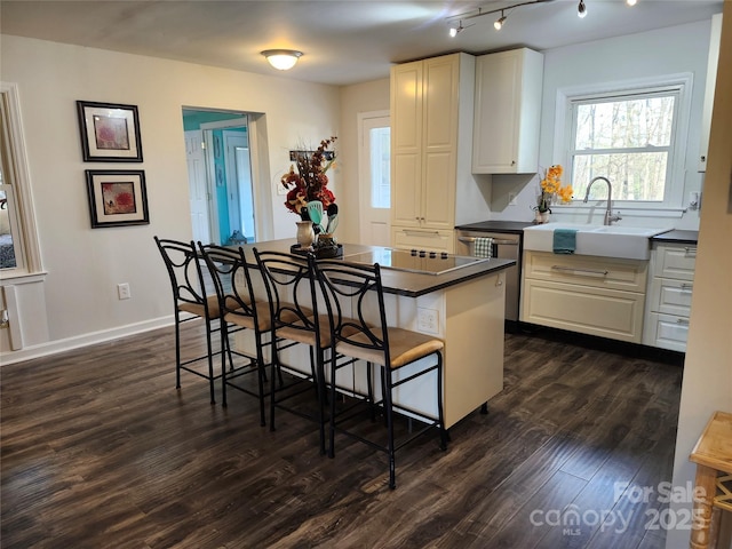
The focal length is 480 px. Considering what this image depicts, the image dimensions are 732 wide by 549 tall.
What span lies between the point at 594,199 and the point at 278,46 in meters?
3.00

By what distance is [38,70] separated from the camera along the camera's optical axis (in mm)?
3701

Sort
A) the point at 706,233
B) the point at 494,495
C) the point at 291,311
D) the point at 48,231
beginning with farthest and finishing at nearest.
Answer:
1. the point at 48,231
2. the point at 291,311
3. the point at 494,495
4. the point at 706,233

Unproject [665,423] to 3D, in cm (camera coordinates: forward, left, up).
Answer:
(269, -166, -83)

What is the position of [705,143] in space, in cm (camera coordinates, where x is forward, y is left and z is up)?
(331, -232, 90)

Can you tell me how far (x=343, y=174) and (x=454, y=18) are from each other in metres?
2.96

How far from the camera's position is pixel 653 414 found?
2801mm

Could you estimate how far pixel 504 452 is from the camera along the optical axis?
245 centimetres

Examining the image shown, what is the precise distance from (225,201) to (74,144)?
3.50 meters

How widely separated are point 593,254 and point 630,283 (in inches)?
13.1

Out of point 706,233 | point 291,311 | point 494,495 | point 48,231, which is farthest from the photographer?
point 48,231

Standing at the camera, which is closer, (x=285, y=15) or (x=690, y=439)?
(x=690, y=439)

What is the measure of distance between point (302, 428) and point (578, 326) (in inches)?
94.9

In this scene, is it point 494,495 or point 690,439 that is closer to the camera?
point 690,439

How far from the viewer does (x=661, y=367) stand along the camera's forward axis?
3.50 metres

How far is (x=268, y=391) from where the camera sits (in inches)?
126

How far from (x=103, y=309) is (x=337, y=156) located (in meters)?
3.22

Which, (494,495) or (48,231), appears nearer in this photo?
(494,495)

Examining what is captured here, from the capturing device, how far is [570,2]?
3.08 metres

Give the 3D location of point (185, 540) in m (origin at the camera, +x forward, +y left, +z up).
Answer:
(1.90, 0.71, -1.04)

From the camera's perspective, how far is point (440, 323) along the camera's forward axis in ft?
7.77

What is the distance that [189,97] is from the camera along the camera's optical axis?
15.0 ft

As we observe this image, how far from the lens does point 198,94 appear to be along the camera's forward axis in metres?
4.62
